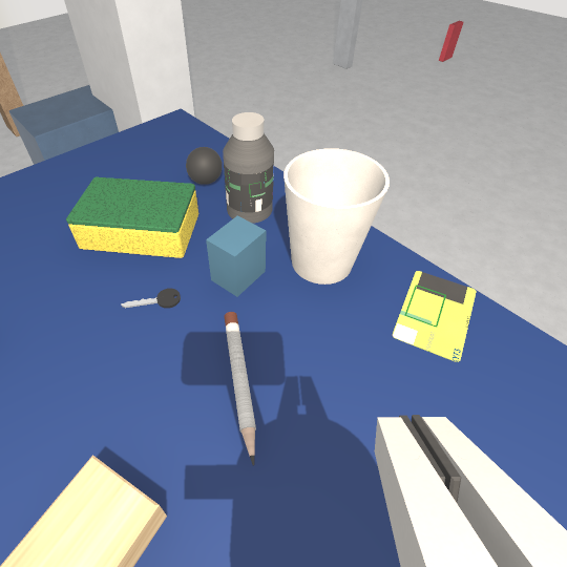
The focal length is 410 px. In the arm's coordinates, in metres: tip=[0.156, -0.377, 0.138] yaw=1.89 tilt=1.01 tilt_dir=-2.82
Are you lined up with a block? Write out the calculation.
Block: at (91, 524)
Spot straight below the gripper: (319, 556)
Gap right in the image ≈ -0.129 m
Gap up in the image ≈ 0.011 m
Image right, in the arm's axes = (cos(yaw), sin(yaw)) = (cos(1.89), sin(1.89)) = (-0.314, 0.949)
Image up, in the arm's axes = (-sin(yaw), cos(yaw)) = (-0.949, -0.314)
Move = gap right × image right + gap up × image up = -0.129 × (-0.314, 0.949) + 0.011 × (-0.949, -0.314) = (0.030, -0.126) m
New position = tip + move = (0.156, -0.377) + (0.030, -0.126) = (0.186, -0.503) m
Length of the move = √(0.030² + (-0.126)²) = 0.130 m
Lined up (within 0.02 m)? 0.130 ≥ 0.02, so no
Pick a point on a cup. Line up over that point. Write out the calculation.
Cup: at (329, 227)
Spot straight below the gripper: (319, 556)
Gap right in the image ≈ 0.024 m
Gap up in the image ≈ 0.205 m
Image right, in the arm's axes = (cos(yaw), sin(yaw)) = (cos(1.89), sin(1.89)) = (-0.314, 0.949)
Image up, in the arm's axes = (-sin(yaw), cos(yaw)) = (-0.949, -0.314)
Move = gap right × image right + gap up × image up = 0.024 × (-0.314, 0.949) + 0.205 × (-0.949, -0.314) = (-0.202, -0.042) m
New position = tip + move = (0.156, -0.377) + (-0.202, -0.042) = (-0.046, -0.419) m
Length of the move = √((-0.202)² + (-0.042)²) = 0.206 m
Already lined up (within 0.02 m)? 0.206 ≥ 0.02, so no
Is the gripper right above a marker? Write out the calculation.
Marker: at (240, 383)
Spot straight below the gripper: (319, 556)
Gap right in the image ≈ -0.046 m
Gap up in the image ≈ 0.107 m
Image right, in the arm's axes = (cos(yaw), sin(yaw)) = (cos(1.89), sin(1.89)) = (-0.314, 0.949)
Image up, in the arm's axes = (-sin(yaw), cos(yaw)) = (-0.949, -0.314)
Move = gap right × image right + gap up × image up = -0.046 × (-0.314, 0.949) + 0.107 × (-0.949, -0.314) = (-0.087, -0.077) m
New position = tip + move = (0.156, -0.377) + (-0.087, -0.077) = (0.069, -0.454) m
Length of the move = √((-0.087)² + (-0.077)²) = 0.116 m
Lined up (within 0.02 m)? 0.116 ≥ 0.02, so no
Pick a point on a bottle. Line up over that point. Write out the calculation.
Bottle: at (249, 169)
Spot straight below the gripper: (319, 556)
Gap right in the image ≈ -0.037 m
Gap up in the image ≈ 0.304 m
Image right, in the arm's axes = (cos(yaw), sin(yaw)) = (cos(1.89), sin(1.89)) = (-0.314, 0.949)
Image up, in the arm's axes = (-sin(yaw), cos(yaw)) = (-0.949, -0.314)
Move = gap right × image right + gap up × image up = -0.037 × (-0.314, 0.949) + 0.304 × (-0.949, -0.314) = (-0.277, -0.131) m
New position = tip + move = (0.156, -0.377) + (-0.277, -0.131) = (-0.121, -0.508) m
Length of the move = √((-0.277)² + (-0.131)²) = 0.306 m
Already lined up (within 0.02 m)? 0.306 ≥ 0.02, so no
